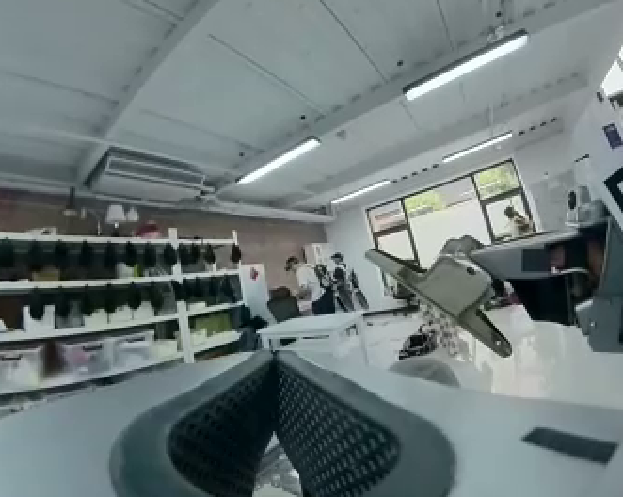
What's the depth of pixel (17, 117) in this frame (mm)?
1544 millimetres
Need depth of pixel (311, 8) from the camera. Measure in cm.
156.7 centimetres
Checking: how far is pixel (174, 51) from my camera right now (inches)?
56.3 inches
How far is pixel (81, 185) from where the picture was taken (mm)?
2654 millimetres
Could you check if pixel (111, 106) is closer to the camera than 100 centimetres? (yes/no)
No
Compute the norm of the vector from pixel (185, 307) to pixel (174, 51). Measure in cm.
255.9 centimetres
